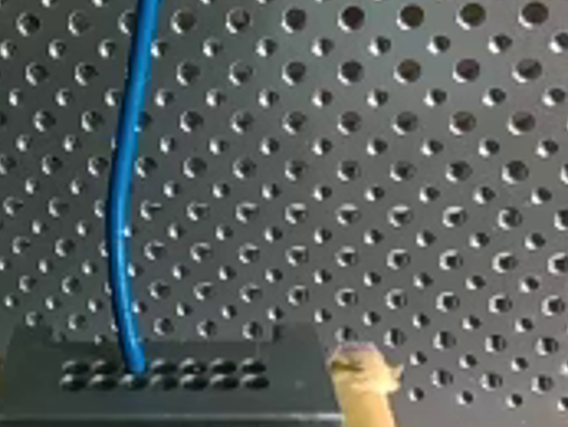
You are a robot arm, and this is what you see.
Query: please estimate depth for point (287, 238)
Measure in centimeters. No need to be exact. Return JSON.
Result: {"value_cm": 40}
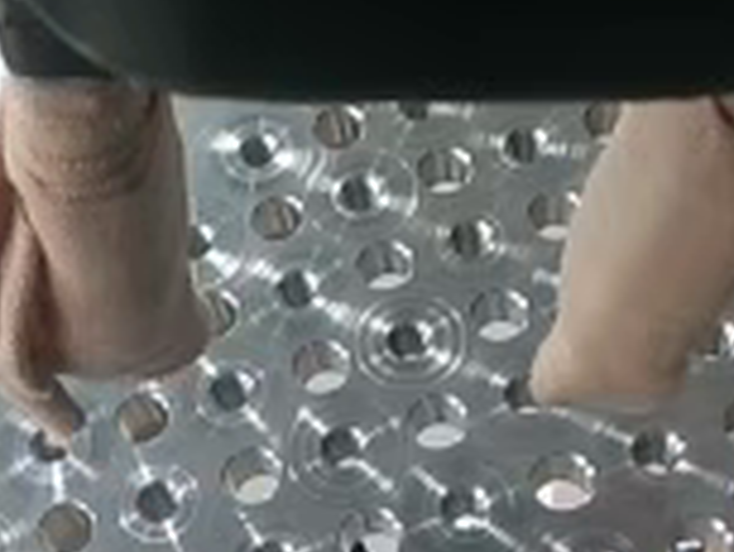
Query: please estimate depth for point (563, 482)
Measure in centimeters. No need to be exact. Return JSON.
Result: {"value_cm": 21}
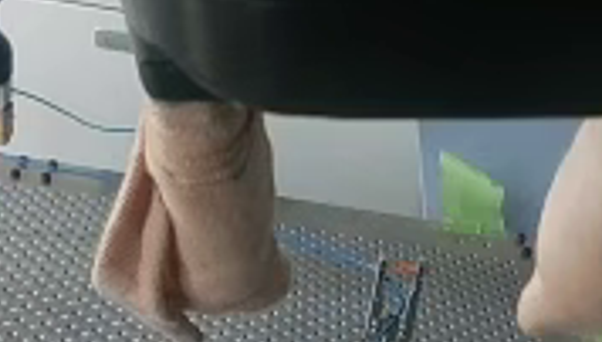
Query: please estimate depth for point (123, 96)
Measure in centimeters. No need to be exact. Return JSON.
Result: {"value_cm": 149}
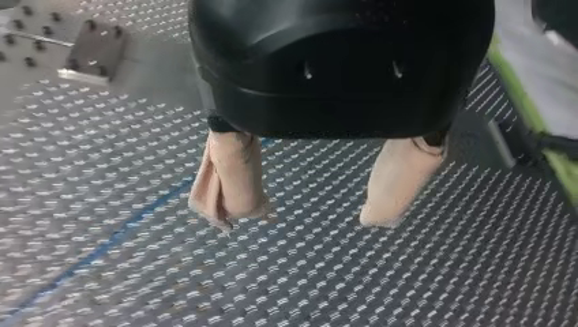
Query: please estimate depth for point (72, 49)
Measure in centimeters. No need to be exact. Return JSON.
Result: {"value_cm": 48}
